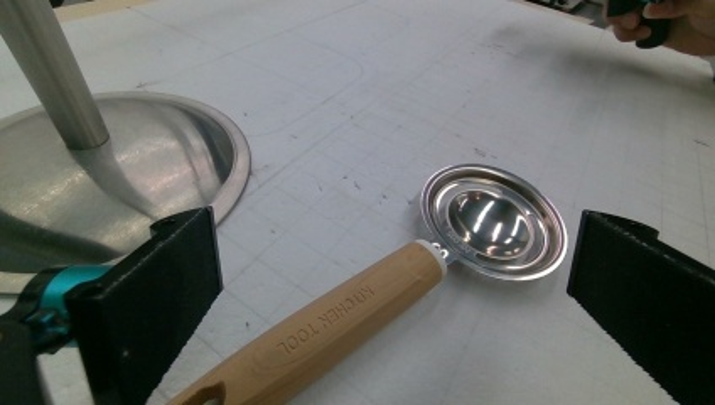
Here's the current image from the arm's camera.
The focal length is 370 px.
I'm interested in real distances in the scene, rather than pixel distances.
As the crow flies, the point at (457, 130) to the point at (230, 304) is 19.8 cm.
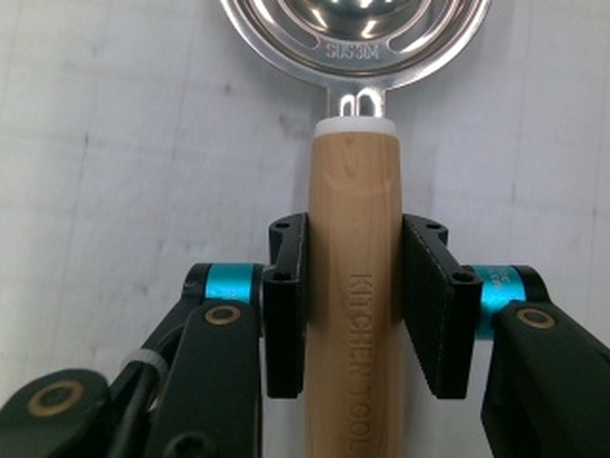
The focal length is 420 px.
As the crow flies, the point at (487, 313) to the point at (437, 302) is 1.0 cm.
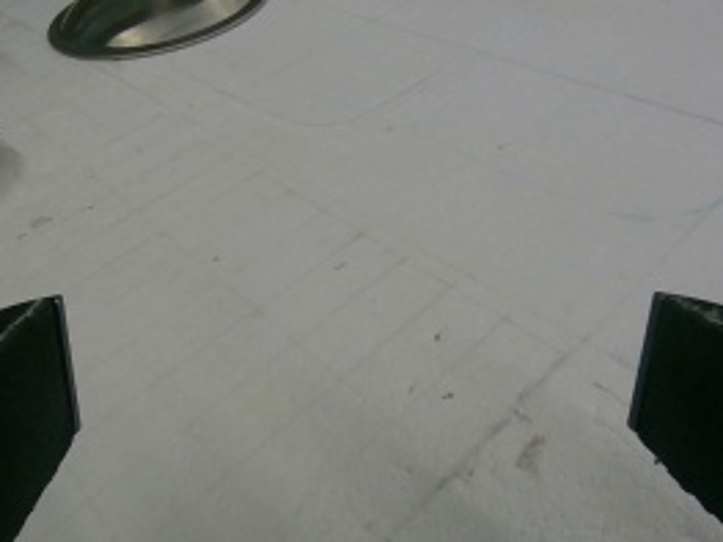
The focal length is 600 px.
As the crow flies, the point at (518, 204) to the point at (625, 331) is 6.1 cm.
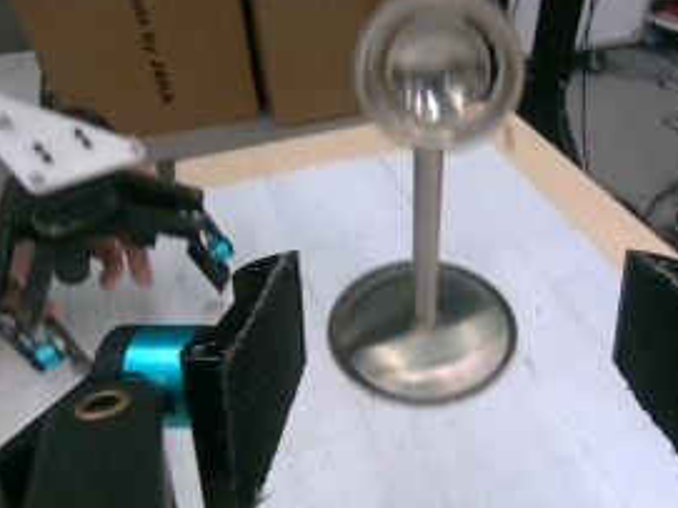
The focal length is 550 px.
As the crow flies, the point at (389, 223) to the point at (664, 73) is 229.0 cm.
